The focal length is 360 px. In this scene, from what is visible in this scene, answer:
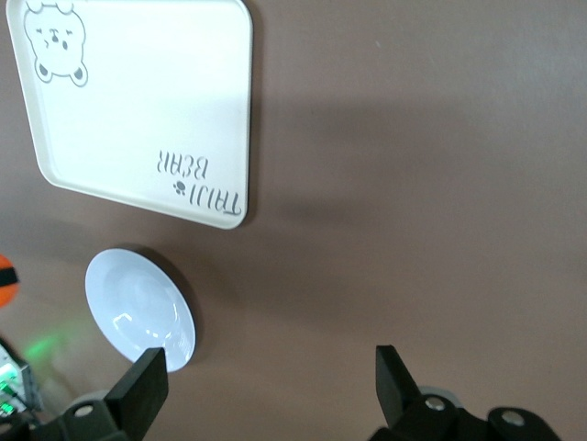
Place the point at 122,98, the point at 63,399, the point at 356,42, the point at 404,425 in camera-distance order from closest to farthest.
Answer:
1. the point at 404,425
2. the point at 356,42
3. the point at 122,98
4. the point at 63,399

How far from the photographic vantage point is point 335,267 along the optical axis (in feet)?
1.410

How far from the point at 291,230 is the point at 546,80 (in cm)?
28.8

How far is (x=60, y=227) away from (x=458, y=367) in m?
0.658

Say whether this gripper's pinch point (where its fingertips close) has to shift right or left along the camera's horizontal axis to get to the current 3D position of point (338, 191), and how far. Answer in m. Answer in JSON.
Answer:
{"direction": "right", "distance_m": 0.059}

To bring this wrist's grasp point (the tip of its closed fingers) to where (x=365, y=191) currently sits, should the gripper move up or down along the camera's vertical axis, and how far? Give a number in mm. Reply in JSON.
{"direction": "up", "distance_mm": 93}

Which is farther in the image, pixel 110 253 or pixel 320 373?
pixel 110 253

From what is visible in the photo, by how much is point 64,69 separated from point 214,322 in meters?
0.418

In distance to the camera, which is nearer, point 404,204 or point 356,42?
point 356,42

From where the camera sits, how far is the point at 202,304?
0.541 meters

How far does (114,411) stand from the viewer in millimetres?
110

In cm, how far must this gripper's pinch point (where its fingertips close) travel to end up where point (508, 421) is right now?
9.7

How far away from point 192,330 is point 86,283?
0.684ft

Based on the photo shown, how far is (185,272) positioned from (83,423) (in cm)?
44.9

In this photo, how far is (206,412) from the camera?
2.067ft

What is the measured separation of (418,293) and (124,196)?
43.0 centimetres

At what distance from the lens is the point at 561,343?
35.6 centimetres

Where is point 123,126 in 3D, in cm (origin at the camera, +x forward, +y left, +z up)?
(48.3, 23.6, 13.1)

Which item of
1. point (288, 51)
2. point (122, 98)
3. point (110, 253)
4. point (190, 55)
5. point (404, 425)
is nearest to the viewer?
point (404, 425)

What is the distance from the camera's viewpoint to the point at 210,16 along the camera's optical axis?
38.4 centimetres

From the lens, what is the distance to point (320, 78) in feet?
1.193

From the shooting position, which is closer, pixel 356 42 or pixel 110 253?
pixel 356 42

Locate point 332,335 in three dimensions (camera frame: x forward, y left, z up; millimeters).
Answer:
(465, -48, -149)

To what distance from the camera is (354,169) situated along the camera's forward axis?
0.381 m

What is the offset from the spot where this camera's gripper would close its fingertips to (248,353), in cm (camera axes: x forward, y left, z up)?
(37.4, 6.1, -13.9)

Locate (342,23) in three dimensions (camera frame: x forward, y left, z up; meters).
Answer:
(0.338, -0.045, 0.190)

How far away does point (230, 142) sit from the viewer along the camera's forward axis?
0.427 metres
